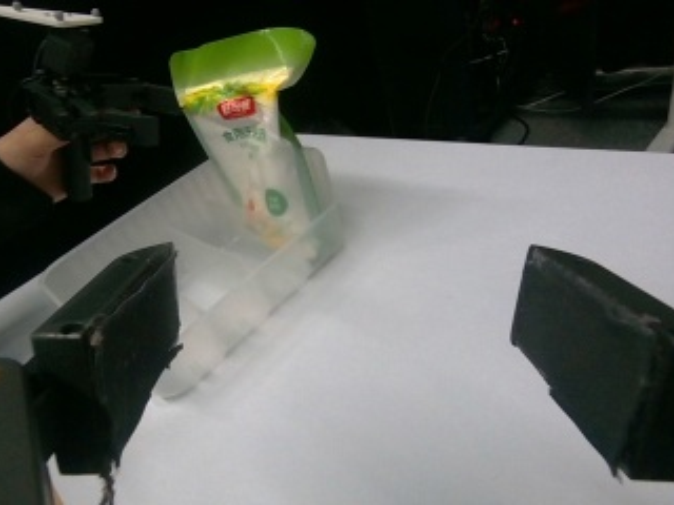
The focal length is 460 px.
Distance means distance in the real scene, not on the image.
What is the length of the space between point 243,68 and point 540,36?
75.90 inches

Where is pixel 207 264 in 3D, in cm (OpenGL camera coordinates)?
(-12.0, -1.1, -41.6)

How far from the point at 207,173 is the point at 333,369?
0.25m

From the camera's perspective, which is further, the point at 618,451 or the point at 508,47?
the point at 508,47

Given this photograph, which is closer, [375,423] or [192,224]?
[375,423]

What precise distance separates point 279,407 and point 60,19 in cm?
34.1

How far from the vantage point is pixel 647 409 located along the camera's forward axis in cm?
6.9

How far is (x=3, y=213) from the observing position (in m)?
0.37

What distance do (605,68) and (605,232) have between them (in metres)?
2.02

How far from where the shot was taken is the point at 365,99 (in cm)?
171.5

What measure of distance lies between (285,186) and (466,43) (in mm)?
1469

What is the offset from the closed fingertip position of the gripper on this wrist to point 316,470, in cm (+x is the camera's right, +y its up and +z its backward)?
(-1.2, -11.8, -15.1)

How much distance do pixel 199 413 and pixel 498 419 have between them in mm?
197

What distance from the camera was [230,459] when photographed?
28.3 cm

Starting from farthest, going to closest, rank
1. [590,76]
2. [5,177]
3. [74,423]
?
[590,76]
[5,177]
[74,423]

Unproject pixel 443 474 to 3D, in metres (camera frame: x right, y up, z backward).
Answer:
(0.056, -0.117, -0.245)

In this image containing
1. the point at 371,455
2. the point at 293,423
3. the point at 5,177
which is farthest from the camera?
the point at 5,177

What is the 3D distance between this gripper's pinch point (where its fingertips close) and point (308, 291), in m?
0.28

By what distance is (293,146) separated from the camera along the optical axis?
36.8cm

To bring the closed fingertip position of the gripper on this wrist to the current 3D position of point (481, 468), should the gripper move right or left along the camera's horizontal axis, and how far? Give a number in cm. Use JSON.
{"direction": "right", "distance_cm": 7.5}

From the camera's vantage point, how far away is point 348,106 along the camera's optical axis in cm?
177.8

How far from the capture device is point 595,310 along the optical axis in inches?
3.08

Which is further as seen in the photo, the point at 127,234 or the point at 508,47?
the point at 508,47

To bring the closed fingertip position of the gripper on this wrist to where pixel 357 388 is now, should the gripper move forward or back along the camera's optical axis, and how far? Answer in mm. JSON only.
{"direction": "forward", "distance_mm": 190}

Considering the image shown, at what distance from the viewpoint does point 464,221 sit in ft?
1.36

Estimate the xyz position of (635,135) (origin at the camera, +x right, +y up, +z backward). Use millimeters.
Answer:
(1015, 400, -1644)

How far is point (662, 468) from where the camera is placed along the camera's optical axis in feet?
0.24
